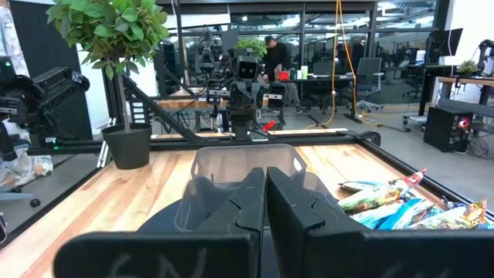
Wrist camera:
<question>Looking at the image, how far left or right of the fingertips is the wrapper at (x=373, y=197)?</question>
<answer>Centering the tool tip on the wrapper at (x=373, y=197) calls for a sideways translation of 196 millimetres right.</answer>
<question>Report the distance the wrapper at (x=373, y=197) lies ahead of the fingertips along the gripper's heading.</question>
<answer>The gripper's remaining advance to be level with the wrapper at (x=373, y=197) is 252 millimetres.</answer>
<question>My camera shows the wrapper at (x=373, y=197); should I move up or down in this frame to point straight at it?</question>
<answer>Per the wrist feed, pointing the jaws at the wrapper at (x=373, y=197) needs a move down.</answer>
